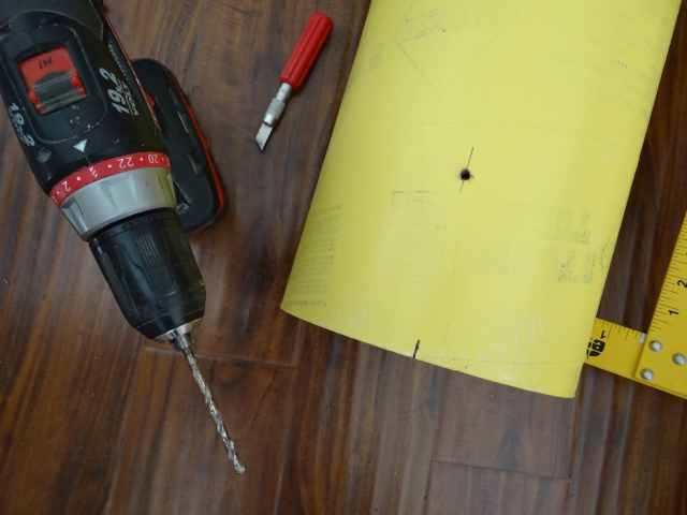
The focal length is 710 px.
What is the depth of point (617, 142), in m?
0.395
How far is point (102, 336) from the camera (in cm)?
47.1
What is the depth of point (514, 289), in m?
0.385
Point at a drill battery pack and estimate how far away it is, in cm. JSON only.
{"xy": [183, 149], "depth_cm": 45.6}
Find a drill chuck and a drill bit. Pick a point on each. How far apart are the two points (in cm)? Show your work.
Drill chuck: at (152, 274), depth ≈ 34.5 cm
Drill bit: at (213, 409), depth ≈ 38.9 cm
Difference across the image ≈ 7.8 cm
Depth difference = 38.9 − 34.5 = 4.4 cm
Total distance = √(difference across the image² + depth difference²) = √(7.8² + 4.4²) = 9.0 cm
